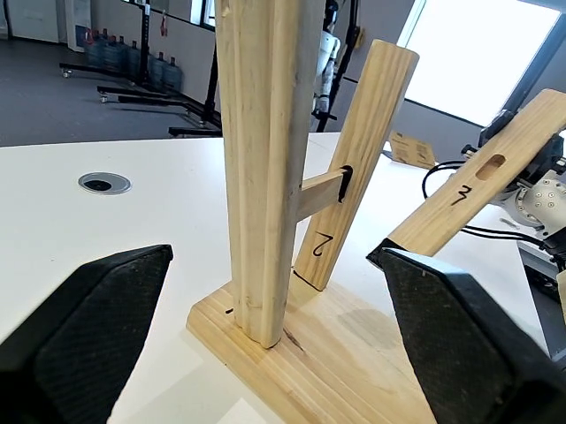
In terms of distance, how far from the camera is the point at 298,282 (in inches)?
10.65

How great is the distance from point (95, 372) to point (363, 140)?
201 millimetres

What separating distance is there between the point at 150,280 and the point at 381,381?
0.623 feet

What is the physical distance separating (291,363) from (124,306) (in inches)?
5.85

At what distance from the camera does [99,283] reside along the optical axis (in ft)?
0.210

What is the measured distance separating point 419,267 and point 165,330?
0.645 feet

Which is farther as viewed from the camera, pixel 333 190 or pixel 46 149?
pixel 46 149

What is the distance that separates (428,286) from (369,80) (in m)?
0.168

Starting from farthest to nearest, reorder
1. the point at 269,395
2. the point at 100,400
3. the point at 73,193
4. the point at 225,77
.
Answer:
1. the point at 73,193
2. the point at 269,395
3. the point at 225,77
4. the point at 100,400

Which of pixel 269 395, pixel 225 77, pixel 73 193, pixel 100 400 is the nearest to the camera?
pixel 100 400

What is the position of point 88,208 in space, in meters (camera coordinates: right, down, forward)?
(-0.217, -0.025, 0.302)

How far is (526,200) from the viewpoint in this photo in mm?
285

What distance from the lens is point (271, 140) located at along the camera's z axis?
0.109m

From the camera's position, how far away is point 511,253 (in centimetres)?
58.5

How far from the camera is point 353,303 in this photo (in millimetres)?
271

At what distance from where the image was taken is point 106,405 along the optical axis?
0.067 meters

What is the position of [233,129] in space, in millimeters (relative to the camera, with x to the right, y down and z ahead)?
(-21, -43, 114)

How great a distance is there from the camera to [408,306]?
79mm

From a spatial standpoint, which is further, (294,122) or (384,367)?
(384,367)

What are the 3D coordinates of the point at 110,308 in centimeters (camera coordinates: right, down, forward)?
(-4.2, 1.9, 6.6)

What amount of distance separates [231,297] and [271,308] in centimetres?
6.9

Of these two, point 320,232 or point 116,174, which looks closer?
point 320,232

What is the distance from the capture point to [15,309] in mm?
189
